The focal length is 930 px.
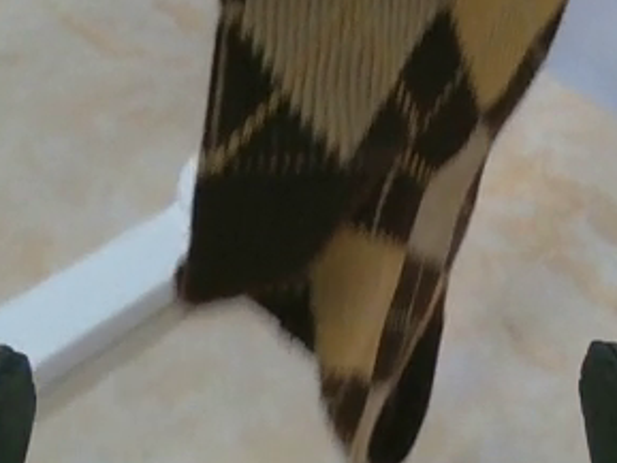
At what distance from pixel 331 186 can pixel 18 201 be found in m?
0.29

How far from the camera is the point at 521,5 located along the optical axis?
0.507 feet

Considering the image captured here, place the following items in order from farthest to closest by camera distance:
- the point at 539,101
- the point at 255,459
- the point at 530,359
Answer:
the point at 539,101, the point at 530,359, the point at 255,459

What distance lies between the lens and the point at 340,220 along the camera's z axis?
0.16 m

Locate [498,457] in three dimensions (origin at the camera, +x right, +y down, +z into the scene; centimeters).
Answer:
(7.4, 8.8, 35.7)

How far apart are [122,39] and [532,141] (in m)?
0.23

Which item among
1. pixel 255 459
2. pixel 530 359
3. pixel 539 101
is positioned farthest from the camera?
pixel 539 101

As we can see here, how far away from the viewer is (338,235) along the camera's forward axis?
168mm

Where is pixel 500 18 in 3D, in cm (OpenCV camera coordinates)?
(3.2, -3.6, 15.3)

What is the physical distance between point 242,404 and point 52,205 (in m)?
0.13

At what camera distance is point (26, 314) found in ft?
1.12

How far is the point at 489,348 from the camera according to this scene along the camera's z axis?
39.4cm

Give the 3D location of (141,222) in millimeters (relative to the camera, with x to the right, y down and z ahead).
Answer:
(-73, -4, 411)

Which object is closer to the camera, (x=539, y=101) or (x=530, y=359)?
(x=530, y=359)

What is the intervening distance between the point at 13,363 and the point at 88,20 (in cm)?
39.4

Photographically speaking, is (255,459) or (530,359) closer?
(255,459)

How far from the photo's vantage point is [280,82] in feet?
0.45

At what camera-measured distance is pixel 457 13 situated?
147 mm

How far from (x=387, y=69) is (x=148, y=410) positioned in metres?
0.23

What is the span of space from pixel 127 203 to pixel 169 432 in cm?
11.8

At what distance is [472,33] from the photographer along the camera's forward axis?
0.499 ft

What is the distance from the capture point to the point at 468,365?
0.39m
